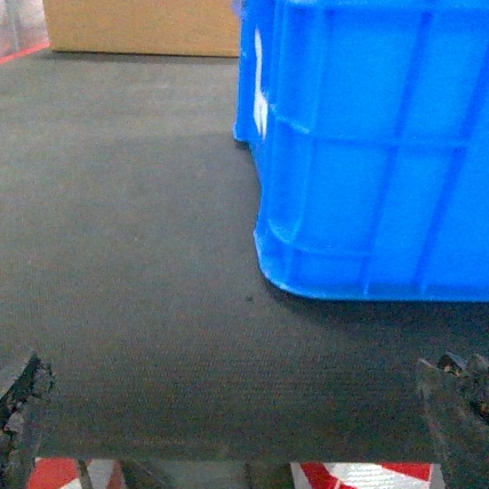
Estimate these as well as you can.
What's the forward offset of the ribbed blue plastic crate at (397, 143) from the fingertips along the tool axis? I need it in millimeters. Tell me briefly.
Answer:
Looks like 116mm.
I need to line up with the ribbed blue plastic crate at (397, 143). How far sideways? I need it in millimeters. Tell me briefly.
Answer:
For the ribbed blue plastic crate at (397, 143): 73mm right.
